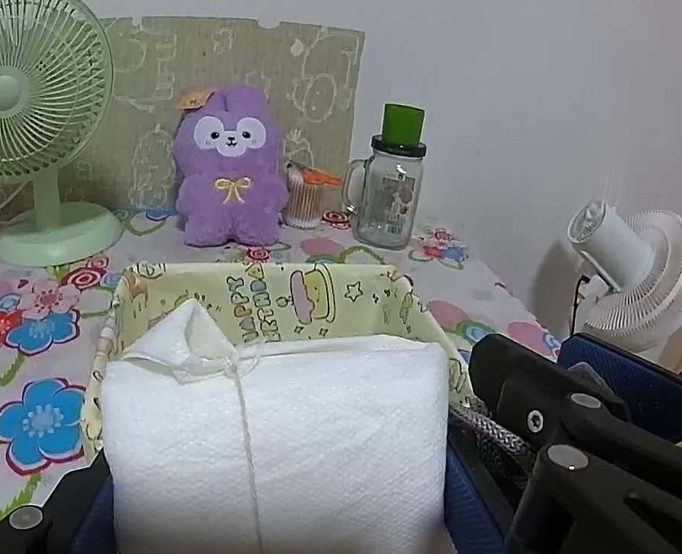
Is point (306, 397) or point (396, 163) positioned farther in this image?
point (396, 163)

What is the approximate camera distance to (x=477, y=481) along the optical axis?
8.6 cm

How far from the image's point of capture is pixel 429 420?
0.334ft

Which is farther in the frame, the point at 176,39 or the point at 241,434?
the point at 176,39

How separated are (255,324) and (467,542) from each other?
0.875 ft

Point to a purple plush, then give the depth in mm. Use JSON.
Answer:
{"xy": [229, 166], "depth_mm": 547}

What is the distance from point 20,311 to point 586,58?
0.96 m

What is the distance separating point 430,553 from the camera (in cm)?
9.6

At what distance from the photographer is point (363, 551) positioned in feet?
0.30

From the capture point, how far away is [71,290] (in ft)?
1.41

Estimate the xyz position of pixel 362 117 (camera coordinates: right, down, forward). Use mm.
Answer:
(36, -243, 686)

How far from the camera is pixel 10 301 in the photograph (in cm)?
39.6

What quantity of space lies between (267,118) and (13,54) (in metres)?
0.34

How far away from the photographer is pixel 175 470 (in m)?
0.09

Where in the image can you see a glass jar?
(392,197)

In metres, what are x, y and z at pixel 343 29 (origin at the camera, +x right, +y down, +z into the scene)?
(0.012, -0.360, 0.614)

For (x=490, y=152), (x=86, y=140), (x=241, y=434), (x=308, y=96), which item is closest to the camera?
(x=241, y=434)

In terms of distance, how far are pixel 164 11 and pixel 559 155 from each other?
0.72m

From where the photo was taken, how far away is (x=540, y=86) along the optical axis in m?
0.73

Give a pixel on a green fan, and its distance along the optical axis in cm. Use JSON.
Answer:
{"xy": [17, 114], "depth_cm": 35.1}
